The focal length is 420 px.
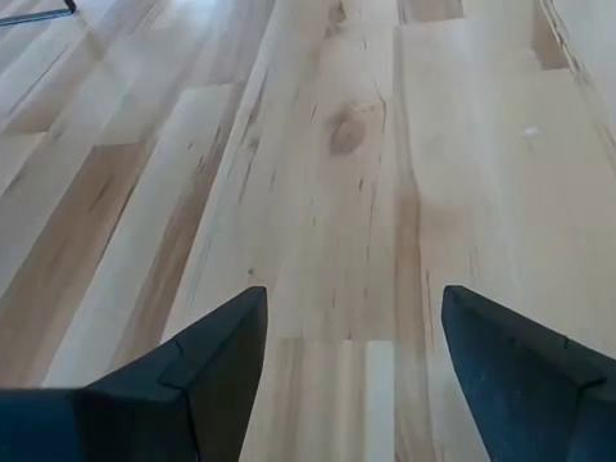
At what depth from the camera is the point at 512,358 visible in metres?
0.07

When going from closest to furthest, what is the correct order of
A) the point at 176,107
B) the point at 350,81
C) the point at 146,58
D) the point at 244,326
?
the point at 244,326
the point at 350,81
the point at 176,107
the point at 146,58

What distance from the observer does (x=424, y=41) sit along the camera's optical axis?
24.5 cm

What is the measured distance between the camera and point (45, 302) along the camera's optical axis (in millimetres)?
184

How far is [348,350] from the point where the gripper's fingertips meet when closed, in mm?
38

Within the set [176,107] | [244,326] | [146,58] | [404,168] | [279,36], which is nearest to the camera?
[244,326]

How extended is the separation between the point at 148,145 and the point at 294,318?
5.78 inches

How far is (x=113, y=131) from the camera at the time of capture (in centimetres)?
25.6

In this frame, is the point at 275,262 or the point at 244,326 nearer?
the point at 244,326

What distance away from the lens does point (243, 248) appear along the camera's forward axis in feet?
0.59

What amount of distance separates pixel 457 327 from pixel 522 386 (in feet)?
0.09

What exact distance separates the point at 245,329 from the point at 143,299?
106mm

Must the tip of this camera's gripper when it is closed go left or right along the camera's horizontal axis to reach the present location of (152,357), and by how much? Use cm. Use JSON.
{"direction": "left", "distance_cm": 3.9}

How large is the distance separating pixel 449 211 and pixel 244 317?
11.1cm

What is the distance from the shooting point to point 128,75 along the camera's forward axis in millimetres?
297

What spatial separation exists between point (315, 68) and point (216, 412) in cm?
22.3

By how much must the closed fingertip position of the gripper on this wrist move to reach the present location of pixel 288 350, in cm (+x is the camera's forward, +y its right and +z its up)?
(3.7, -2.1, -2.2)

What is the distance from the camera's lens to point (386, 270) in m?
0.16

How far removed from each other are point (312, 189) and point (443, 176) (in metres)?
0.06

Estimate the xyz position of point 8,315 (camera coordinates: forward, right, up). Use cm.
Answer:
(18.4, -13.1, -3.7)

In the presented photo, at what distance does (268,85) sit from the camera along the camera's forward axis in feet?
0.82

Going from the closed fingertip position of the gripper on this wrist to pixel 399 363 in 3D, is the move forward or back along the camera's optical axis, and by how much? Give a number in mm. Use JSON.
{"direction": "forward", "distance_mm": 26}

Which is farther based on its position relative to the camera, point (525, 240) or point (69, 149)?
point (69, 149)

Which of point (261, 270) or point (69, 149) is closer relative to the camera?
point (261, 270)

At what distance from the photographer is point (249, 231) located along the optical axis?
0.18 meters

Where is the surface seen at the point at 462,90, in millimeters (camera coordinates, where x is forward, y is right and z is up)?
(210, 79, 72)

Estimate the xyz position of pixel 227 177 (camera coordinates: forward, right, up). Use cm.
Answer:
(20.8, -4.0, 2.6)
